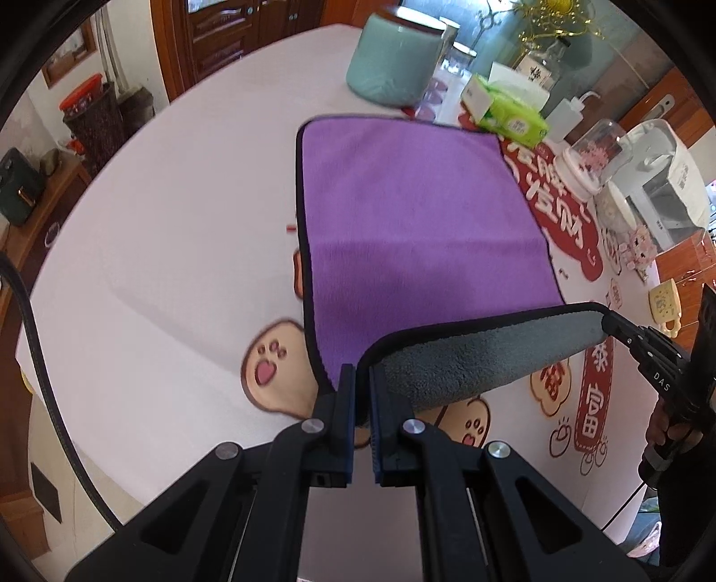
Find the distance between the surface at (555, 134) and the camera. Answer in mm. It's 409 millimeters away.
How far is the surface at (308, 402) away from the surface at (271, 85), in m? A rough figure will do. Straight line: 0.39 meters.
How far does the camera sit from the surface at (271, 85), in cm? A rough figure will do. 28 centimeters, roughly.
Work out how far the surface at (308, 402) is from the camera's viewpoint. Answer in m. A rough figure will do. About 0.19 meters from the camera.
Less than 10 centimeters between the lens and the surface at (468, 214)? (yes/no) No.
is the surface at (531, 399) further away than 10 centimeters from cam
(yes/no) Yes.
